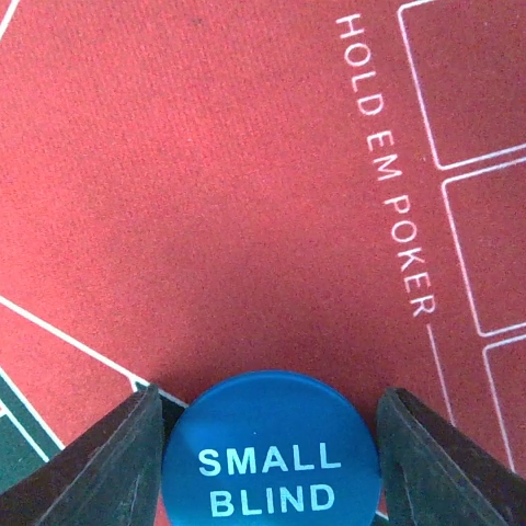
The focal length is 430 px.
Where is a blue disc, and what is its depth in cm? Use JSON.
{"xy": [271, 448], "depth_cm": 9.1}
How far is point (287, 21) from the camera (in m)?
0.09
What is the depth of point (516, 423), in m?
0.10
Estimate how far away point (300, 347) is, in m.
0.10
